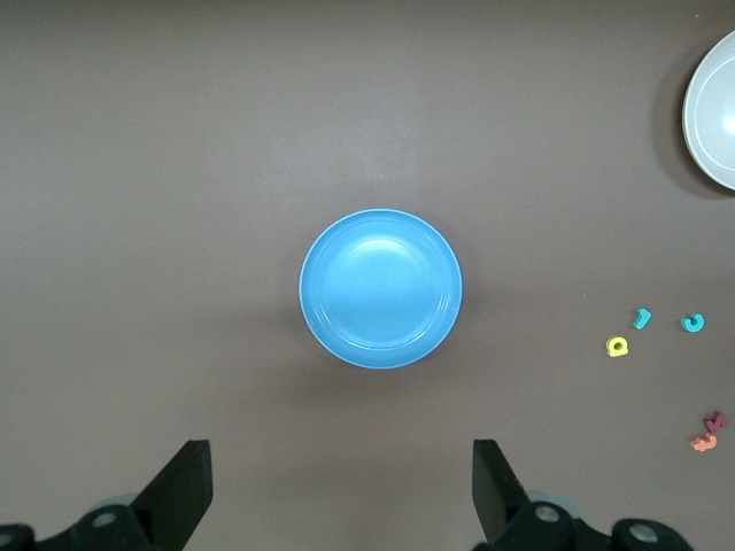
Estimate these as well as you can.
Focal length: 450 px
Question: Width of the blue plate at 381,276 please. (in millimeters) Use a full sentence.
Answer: The real-world width of the blue plate at 381,276 is close to 198 millimeters.

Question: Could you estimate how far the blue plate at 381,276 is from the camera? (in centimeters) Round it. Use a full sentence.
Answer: The blue plate at 381,276 appears at a camera distance of 56 centimeters.

